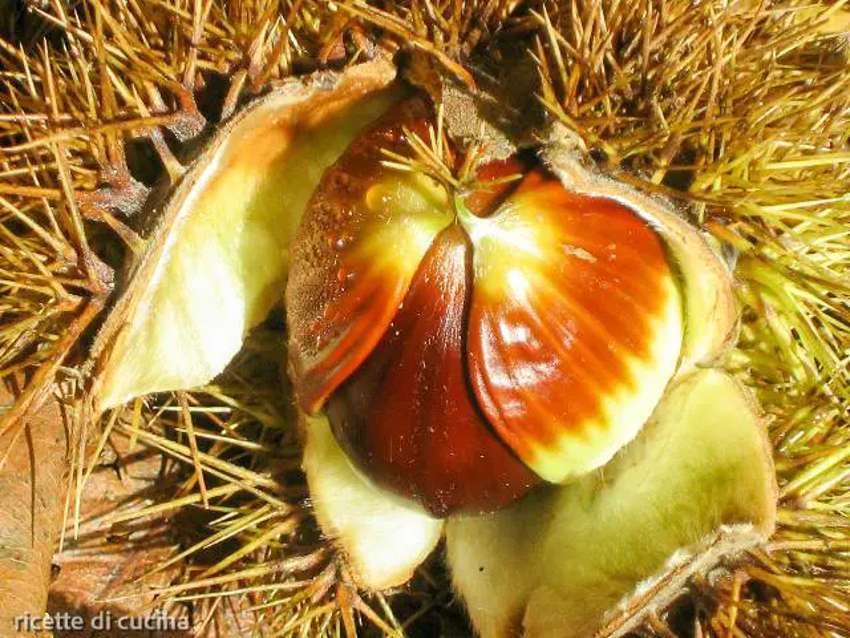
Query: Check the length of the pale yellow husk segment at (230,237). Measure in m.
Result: 0.042 metres.
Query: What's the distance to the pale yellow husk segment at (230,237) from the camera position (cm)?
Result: 13.7 centimetres.
